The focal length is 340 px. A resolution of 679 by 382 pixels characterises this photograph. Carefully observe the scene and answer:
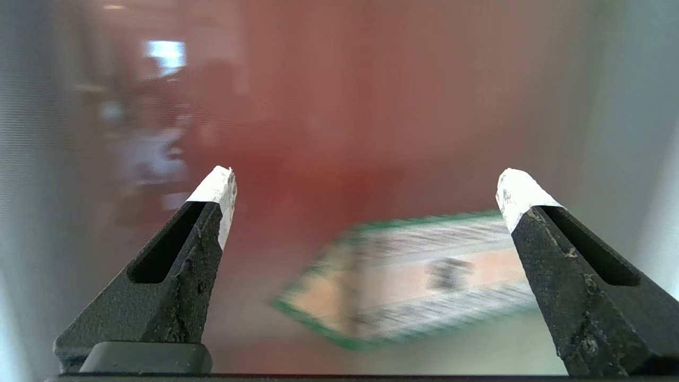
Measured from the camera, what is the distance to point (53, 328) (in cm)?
25.1

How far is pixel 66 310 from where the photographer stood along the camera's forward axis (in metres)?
0.252
